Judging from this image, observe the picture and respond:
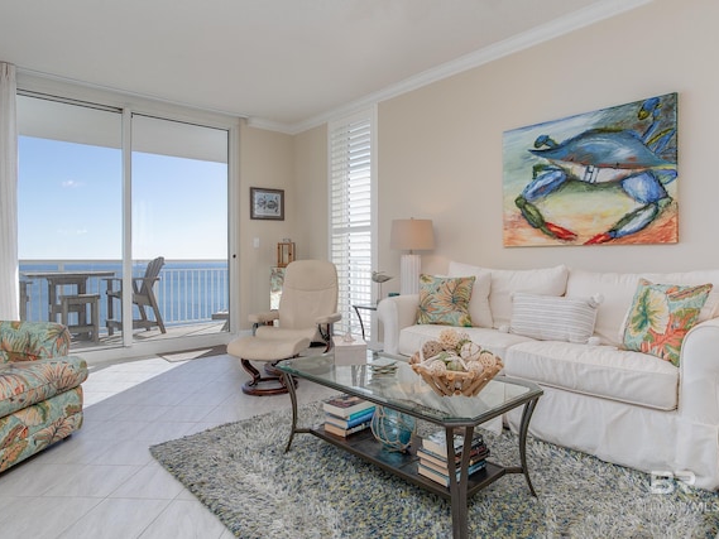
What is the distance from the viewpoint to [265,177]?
561cm

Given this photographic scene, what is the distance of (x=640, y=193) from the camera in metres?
2.87

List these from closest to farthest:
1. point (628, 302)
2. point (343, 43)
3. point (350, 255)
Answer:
point (628, 302) < point (343, 43) < point (350, 255)

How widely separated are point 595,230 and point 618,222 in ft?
0.48

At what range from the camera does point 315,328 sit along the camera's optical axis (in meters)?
3.78

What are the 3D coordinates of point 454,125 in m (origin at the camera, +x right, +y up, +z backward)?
(0.83, 1.26, -3.96)

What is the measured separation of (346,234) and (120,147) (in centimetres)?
253

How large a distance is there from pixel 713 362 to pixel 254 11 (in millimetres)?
3246

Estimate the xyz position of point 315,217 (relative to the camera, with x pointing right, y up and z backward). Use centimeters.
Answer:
(-55, 64, -555)

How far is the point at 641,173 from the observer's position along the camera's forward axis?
2.86 metres

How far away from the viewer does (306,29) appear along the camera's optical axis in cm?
327

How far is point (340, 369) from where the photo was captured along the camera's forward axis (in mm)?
2305

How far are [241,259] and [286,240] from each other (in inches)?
24.8

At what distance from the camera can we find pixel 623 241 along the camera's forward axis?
9.68 ft

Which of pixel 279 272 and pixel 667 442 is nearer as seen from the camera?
pixel 667 442

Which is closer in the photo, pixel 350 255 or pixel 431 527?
pixel 431 527

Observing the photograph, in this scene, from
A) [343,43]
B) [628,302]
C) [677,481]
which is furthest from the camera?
[343,43]

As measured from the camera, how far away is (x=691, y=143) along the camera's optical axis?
2.70 m

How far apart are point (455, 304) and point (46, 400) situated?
2.58 metres

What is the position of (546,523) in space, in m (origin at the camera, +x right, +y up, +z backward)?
(0.71, -0.96, -1.73)

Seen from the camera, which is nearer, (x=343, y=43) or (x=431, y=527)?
(x=431, y=527)

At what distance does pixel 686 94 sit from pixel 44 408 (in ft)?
13.1

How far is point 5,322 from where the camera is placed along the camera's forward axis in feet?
8.59
